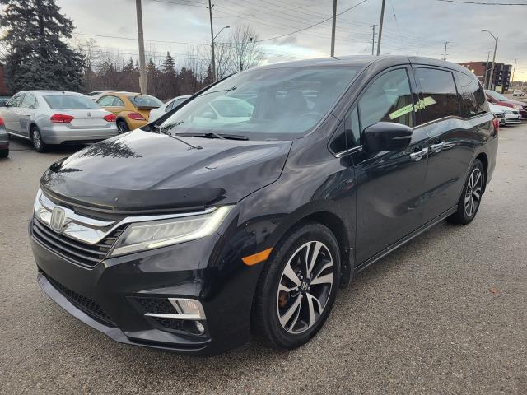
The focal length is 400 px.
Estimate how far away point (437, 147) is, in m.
3.238
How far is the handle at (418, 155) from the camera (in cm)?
301.4
